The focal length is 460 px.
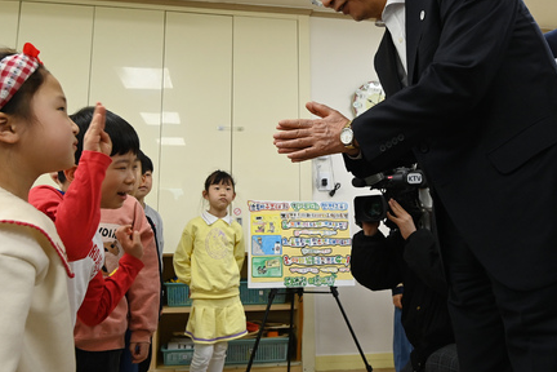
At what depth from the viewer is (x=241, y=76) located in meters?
3.40

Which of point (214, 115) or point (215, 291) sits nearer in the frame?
point (215, 291)

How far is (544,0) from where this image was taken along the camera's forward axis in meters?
3.43

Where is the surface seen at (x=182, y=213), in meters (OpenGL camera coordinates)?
(-0.65, -0.19, -3.20)

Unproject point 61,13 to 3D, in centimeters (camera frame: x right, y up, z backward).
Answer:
(-155, 123, -331)

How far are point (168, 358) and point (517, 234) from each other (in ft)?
9.07

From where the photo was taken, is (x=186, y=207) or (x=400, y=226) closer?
(x=400, y=226)

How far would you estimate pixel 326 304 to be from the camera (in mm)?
3321

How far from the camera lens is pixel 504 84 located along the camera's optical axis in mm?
788

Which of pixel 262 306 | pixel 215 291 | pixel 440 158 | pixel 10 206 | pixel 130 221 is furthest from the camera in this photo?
pixel 262 306

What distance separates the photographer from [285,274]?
107 inches

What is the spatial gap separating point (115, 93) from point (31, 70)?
8.68 feet

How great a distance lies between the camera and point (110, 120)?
129 cm

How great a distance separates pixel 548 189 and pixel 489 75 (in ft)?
0.68

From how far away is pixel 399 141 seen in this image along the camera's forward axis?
0.81m

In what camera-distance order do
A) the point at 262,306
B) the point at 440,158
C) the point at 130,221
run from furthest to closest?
the point at 262,306, the point at 130,221, the point at 440,158

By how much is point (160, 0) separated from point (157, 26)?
21 cm

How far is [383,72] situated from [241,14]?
263 centimetres

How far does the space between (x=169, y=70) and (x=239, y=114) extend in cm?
59

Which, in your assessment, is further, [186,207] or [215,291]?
[186,207]

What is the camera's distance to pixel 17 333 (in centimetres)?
59

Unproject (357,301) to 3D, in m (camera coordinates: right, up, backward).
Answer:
(0.57, -0.82, -3.34)

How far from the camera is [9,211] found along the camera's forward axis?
0.65 m
